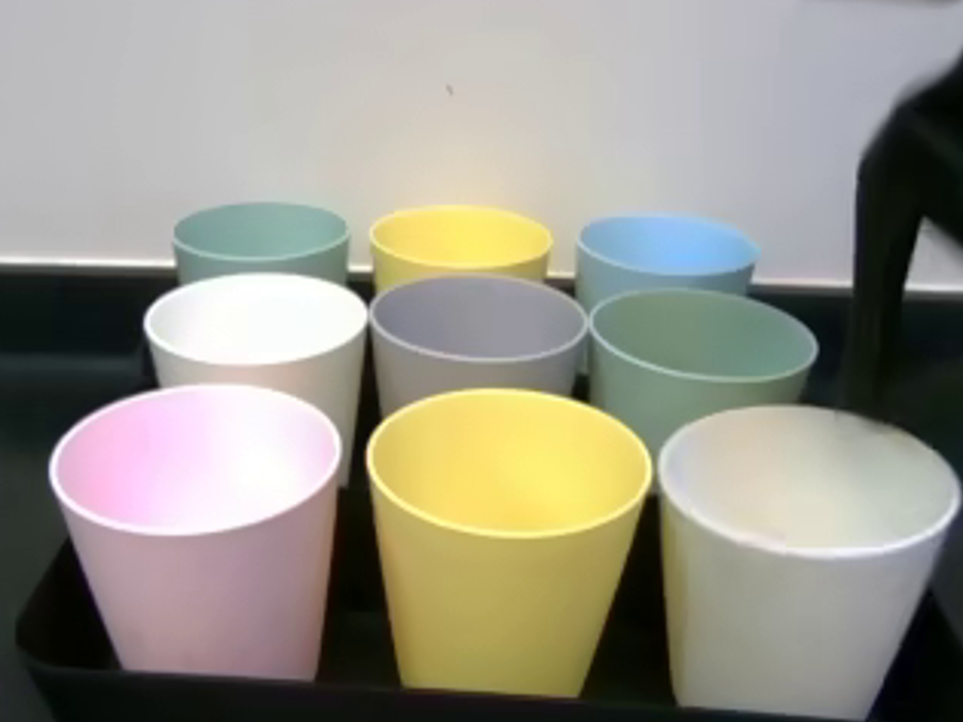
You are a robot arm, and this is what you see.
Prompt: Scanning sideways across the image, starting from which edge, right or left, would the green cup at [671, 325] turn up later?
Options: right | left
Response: left

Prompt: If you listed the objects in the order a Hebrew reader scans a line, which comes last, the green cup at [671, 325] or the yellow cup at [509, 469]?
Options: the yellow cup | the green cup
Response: the yellow cup

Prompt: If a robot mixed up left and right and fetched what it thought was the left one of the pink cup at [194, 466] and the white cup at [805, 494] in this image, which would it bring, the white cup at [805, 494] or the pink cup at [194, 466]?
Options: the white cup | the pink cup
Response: the white cup

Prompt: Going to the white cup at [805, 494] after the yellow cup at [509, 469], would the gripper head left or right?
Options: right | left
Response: right

